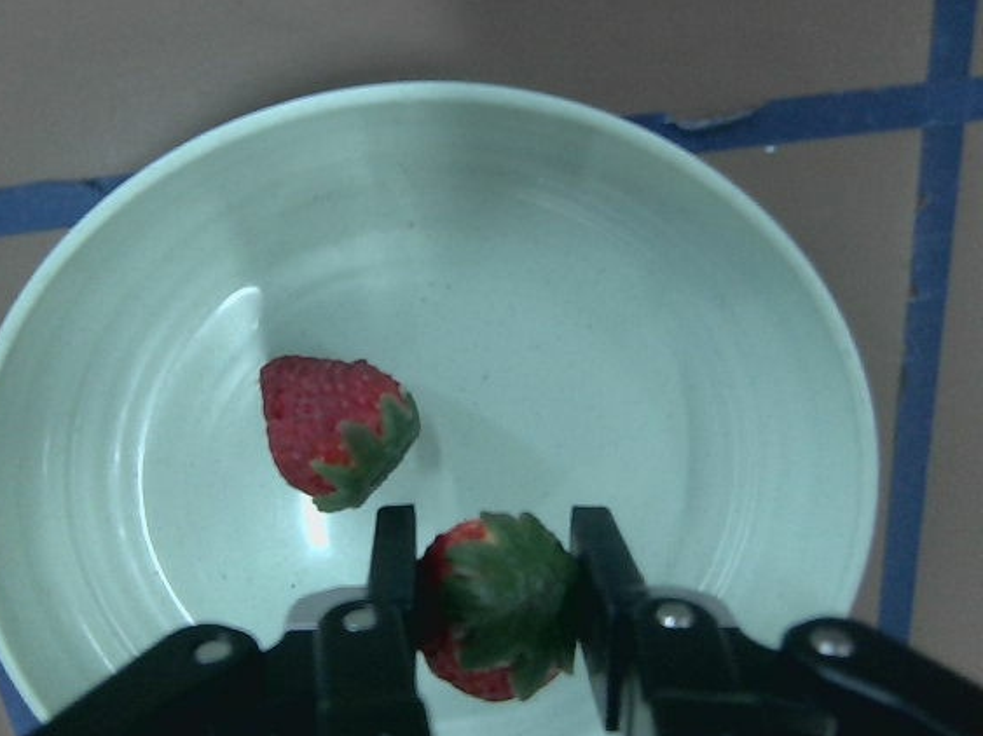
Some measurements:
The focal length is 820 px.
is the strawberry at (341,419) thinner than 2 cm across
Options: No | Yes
No

